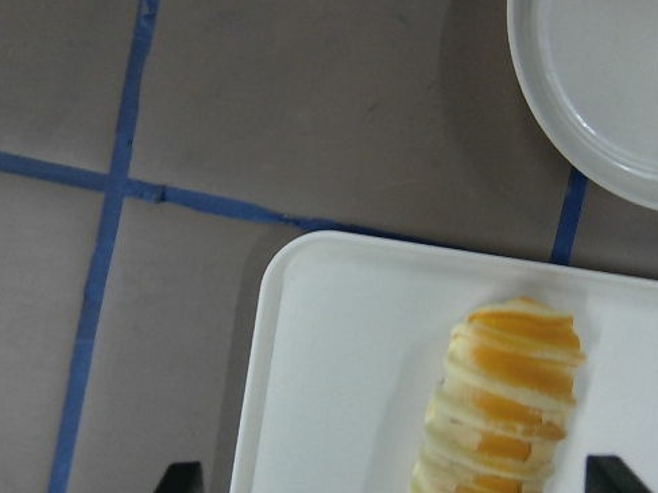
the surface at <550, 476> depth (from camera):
0.30 m.
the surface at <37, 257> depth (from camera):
0.33 m.
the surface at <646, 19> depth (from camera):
0.31 m.
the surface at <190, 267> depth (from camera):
0.33 m.
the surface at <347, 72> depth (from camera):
0.32 m.
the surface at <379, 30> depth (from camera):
0.32 m.
